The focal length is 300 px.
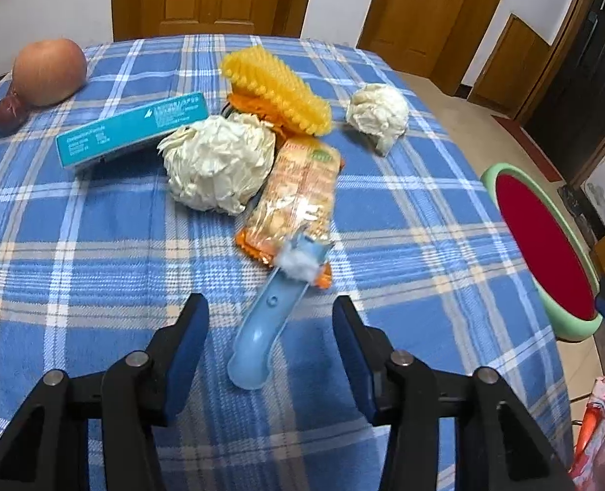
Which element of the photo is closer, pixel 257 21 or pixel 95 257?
pixel 95 257

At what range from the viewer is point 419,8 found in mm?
1423

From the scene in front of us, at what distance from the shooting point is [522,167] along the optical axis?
1.618m

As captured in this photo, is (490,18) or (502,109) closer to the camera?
(490,18)

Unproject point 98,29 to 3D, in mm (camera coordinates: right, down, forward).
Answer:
(-961, -1033, 909)

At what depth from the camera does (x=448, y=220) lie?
8.23 inches

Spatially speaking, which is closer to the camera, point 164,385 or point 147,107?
point 164,385

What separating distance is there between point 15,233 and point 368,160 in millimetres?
253

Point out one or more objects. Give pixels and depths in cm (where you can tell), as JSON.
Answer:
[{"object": "crinkly snack pack", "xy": [297, 199], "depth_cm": 15.6}, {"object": "desk", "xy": [33, 267], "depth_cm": 11.4}, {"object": "teal box", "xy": [133, 131], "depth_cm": 13.0}, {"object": "bin", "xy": [547, 243]}, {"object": "paper ball", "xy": [219, 162], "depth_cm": 12.7}, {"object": "light-blue plastic handle", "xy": [263, 331], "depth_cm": 12.1}]

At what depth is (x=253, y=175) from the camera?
0.144 meters

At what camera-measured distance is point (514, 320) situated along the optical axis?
174 millimetres

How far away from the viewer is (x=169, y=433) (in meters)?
0.098

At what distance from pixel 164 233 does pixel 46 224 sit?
78mm

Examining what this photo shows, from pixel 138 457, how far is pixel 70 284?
0.115m

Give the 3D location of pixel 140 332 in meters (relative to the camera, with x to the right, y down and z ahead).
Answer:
(-0.072, 0.041, 0.118)

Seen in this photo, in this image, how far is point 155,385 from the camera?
6.8 cm

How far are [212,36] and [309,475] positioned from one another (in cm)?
43.3

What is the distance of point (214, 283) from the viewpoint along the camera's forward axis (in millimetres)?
141
